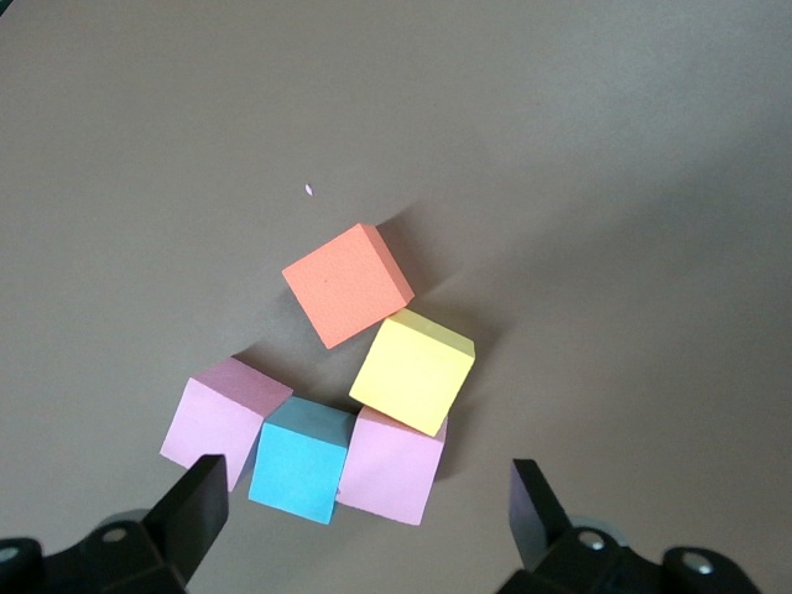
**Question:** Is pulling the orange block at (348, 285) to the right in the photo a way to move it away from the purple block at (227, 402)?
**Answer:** yes

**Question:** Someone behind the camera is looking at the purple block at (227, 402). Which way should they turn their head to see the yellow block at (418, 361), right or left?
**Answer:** right

